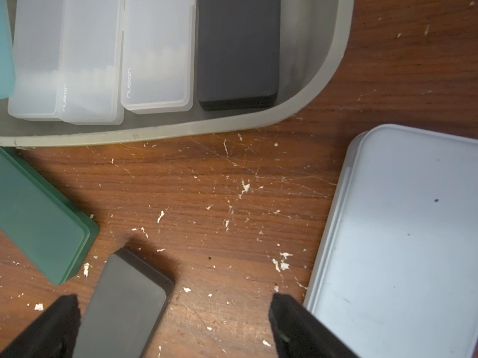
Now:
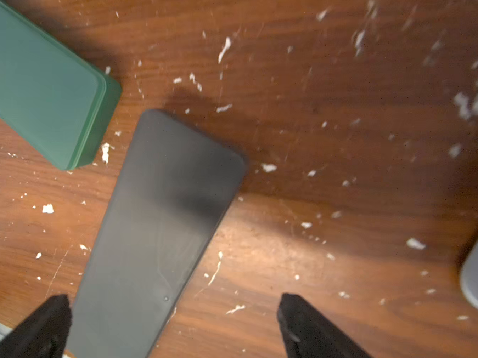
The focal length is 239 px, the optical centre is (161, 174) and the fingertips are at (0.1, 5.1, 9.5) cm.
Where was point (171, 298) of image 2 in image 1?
out of view
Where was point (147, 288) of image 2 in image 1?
out of view
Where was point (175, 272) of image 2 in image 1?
out of view
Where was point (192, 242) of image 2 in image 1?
[137, 341]
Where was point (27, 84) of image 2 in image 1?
[37, 225]
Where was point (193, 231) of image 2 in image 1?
[139, 334]
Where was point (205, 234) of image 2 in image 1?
[148, 332]
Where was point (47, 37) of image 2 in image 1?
[55, 200]
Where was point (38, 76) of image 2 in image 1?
[45, 222]
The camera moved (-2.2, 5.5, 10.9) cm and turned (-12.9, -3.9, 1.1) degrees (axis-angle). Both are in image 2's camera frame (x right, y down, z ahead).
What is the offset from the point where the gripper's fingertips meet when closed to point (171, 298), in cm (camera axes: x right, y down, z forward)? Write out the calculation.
Match in image 1: out of view, so can't triangulate
Depth by eye ≈ 15.4 cm
Right of the camera ≈ 0.6 cm
Down from the camera ≈ 7.5 cm
Offset = (right, down, depth) - fingertips = (0.6, 7.5, 15.4) - (0.1, 5.1, 9.5) = (0.5, 2.4, 5.9) cm
Would the fingertips close on that exact spot? no
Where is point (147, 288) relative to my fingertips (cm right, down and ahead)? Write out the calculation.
Match in image 1: out of view, so can't triangulate
Depth by eye ≈ 15.9 cm
Right of the camera ≈ -0.9 cm
Down from the camera ≈ 7.1 cm
Offset = (right, down, depth) - fingertips = (-0.9, 7.1, 15.9) - (0.1, 5.1, 9.5) = (-1.0, 2.0, 6.4) cm
Would the fingertips close on that exact spot? no
